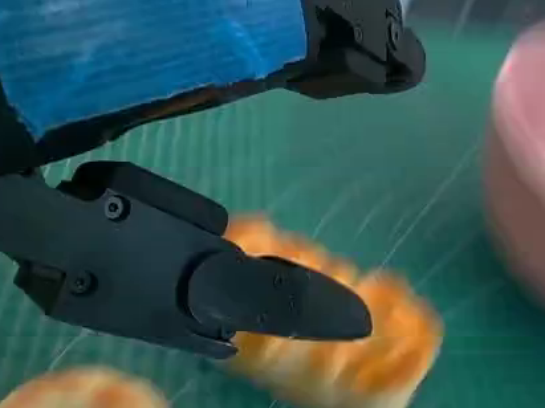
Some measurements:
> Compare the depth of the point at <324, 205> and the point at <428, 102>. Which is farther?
point at <428, 102>
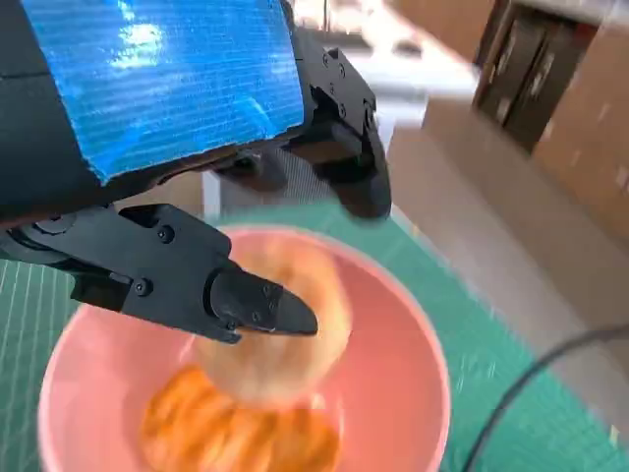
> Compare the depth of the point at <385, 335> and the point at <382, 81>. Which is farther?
point at <382, 81>
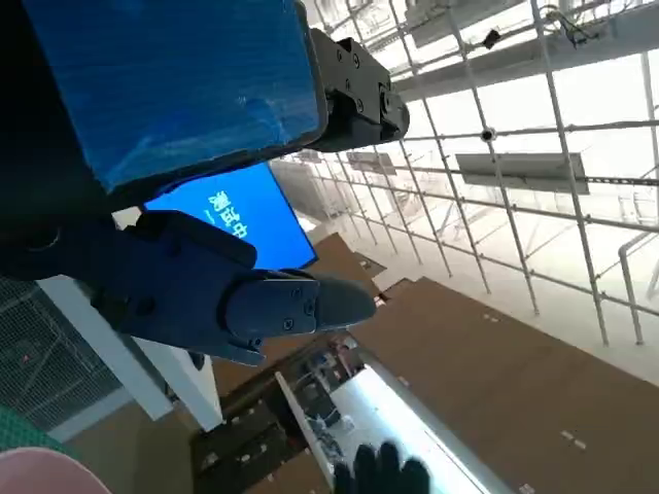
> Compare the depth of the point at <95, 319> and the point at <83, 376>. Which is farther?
point at <83, 376>
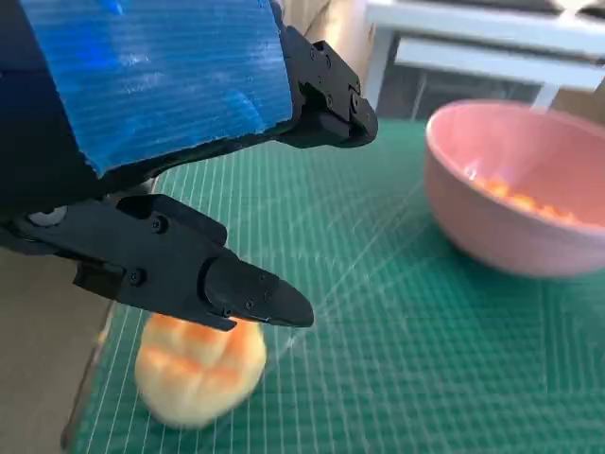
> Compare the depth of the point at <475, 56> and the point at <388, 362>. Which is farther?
point at <475, 56>
